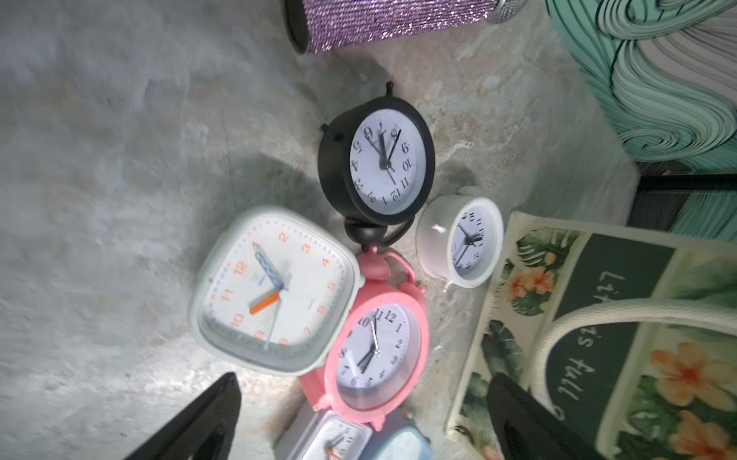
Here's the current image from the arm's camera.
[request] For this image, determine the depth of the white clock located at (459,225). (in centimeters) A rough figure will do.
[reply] 25 cm.
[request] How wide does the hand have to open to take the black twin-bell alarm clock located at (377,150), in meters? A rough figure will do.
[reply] 0.09 m.
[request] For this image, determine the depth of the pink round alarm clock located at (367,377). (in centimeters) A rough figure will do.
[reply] 22 cm.
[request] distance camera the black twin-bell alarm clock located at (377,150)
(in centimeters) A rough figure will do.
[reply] 19 cm.
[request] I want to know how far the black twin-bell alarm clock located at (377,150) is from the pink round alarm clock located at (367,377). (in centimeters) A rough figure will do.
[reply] 18 cm.
